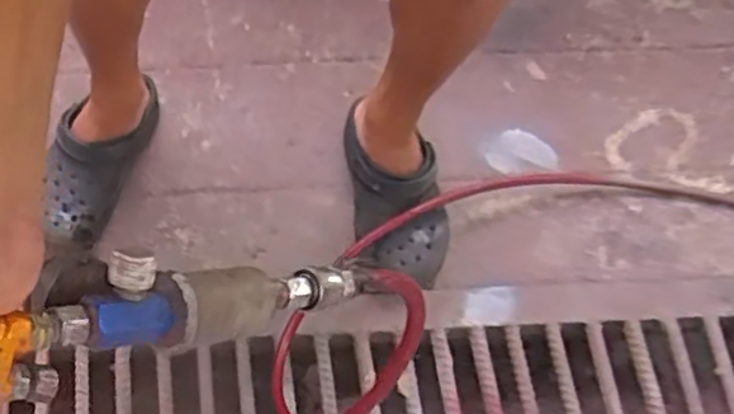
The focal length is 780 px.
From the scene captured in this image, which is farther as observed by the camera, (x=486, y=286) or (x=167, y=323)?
(x=486, y=286)

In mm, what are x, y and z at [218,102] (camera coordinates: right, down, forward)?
(-213, -147, 1109)

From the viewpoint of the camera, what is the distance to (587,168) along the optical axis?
46.52 inches

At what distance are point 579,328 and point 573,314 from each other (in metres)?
0.02

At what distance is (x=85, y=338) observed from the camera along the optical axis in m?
0.30

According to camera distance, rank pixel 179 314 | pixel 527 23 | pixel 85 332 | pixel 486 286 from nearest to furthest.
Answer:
pixel 85 332, pixel 179 314, pixel 486 286, pixel 527 23

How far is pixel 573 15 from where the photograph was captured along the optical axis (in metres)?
1.30

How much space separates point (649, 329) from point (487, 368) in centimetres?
22.3

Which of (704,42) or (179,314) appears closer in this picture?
(179,314)

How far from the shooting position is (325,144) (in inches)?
43.71

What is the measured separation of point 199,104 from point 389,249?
13.32 inches

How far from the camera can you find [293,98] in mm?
1139

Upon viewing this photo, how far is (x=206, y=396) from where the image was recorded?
90.9 cm

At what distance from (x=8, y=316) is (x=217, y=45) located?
933 millimetres

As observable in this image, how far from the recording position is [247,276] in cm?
36.7

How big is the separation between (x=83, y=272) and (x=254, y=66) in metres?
0.86

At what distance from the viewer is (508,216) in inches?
44.19

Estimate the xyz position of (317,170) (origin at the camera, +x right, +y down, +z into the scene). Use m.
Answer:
(-0.073, -0.048, 1.087)

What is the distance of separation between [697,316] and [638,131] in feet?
0.91

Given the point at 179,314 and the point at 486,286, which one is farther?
the point at 486,286

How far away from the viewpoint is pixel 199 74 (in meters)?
1.13

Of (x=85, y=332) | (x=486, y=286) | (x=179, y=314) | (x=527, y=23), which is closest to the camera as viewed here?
(x=85, y=332)

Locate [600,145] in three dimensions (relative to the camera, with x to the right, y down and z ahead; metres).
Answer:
(0.306, -0.078, 1.201)
